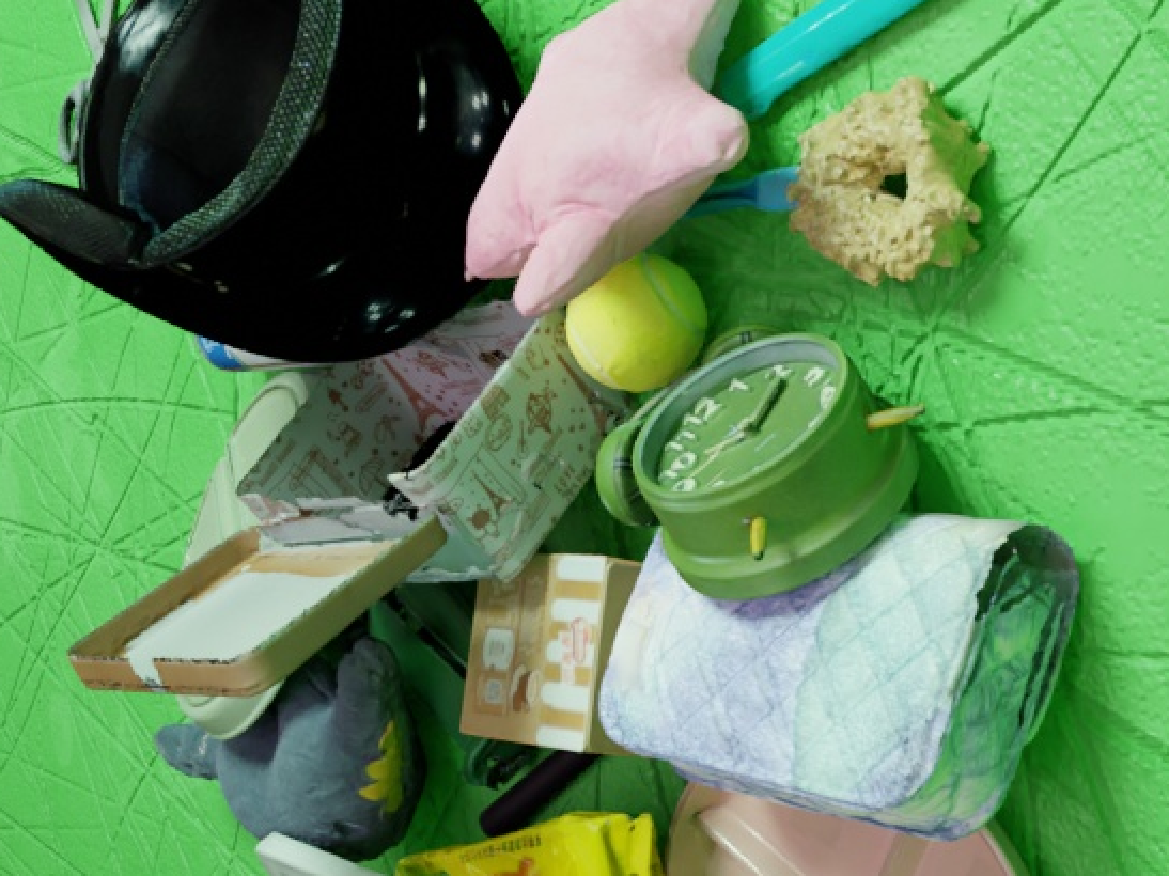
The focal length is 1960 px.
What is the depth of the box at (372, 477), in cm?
96.7
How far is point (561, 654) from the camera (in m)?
0.926
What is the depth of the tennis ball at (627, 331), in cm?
92.0
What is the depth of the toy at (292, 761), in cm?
117.6
